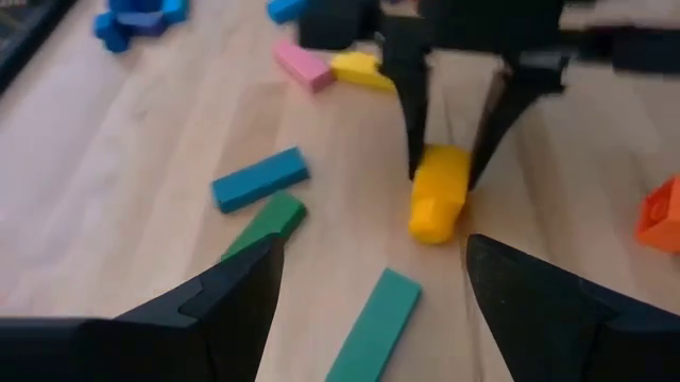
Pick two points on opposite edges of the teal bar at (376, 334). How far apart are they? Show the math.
Actual span: about 2.5 cm
Edge pixels: (355, 323), (396, 345)
Apparent span = sqrt((396 - 355)^2 + (345 - 323)^2) = 47 px
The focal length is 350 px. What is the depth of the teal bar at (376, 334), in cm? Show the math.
Distance = focal length * actual span / apparent span = 350 * 2.5 / 47 = 18.6 cm
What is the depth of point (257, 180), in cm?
25.5
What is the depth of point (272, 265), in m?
0.094
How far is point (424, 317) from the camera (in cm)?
20.1
